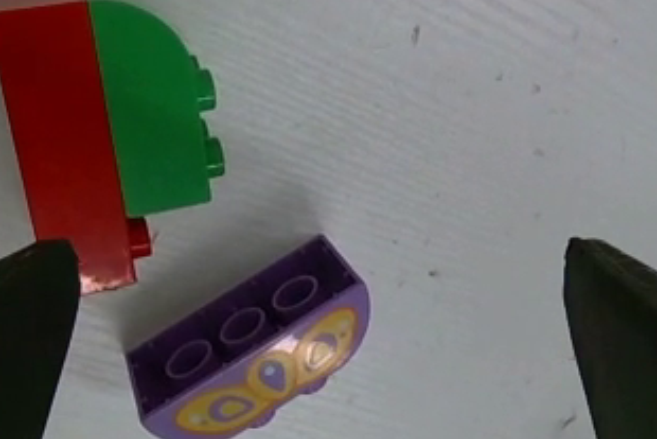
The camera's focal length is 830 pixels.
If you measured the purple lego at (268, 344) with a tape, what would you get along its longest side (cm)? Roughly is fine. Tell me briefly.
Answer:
The estimate for the length of the purple lego at (268, 344) is 6 cm.
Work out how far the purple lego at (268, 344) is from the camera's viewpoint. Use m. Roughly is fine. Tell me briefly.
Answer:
The depth of the purple lego at (268, 344) is 0.20 m.
